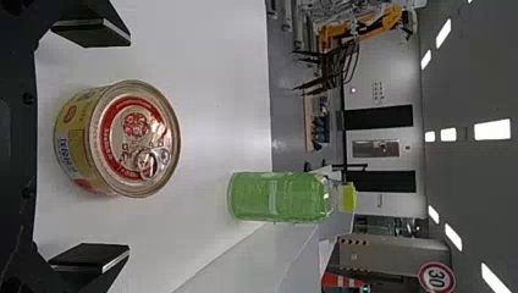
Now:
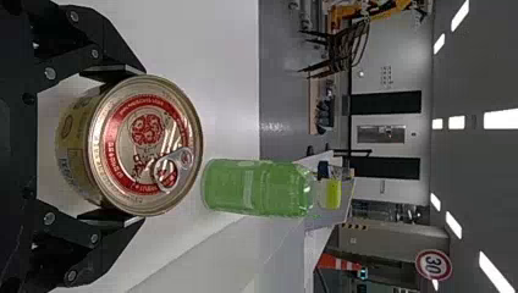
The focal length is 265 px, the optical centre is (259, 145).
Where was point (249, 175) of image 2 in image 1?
[273, 184]
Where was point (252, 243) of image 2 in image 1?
[276, 248]
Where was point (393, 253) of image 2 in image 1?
[395, 268]
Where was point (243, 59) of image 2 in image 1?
[257, 81]
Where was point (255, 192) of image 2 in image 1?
[280, 200]
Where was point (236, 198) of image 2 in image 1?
[261, 206]
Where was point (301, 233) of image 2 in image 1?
[316, 240]
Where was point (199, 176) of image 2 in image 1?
[226, 188]
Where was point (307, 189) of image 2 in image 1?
[326, 196]
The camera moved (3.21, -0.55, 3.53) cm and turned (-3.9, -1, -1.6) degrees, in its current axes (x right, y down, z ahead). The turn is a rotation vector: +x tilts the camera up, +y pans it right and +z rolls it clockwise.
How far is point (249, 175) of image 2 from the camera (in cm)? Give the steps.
In image 1: (273, 184)
Lens distortion: small
Without the rotation = (273, 184) rotated by (3.9, 1, 1.6) degrees = (277, 166)
Parallax in x = 277 - 249 = 28 px
Pixels from centre = 277 - 259 = 18 px
Depth = (focal length * move right - pixels from centre * move ahead) / parallax = (265 * 3.21 - 18 * 3.53) / 28 = (850.65 - 63.54) / 28 = 787.11 / 28 = 28.1 cm
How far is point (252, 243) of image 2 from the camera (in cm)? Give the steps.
In image 1: (276, 248)
Lens distortion: small
Without the rotation = (276, 248) rotated by (3.9, 1, 1.6) degrees = (278, 228)
Parallax in x = 278 - 252 = 26 px
Pixels from centre = 278 - 259 = 19 px
Depth = (focal length * move right - pixels from centre * move ahead) / parallax = (265 * 3.21 - 19 * 3.53) / 26 = (850.65 - 67.07) / 26 = 783.58 / 26 = 30.1 cm
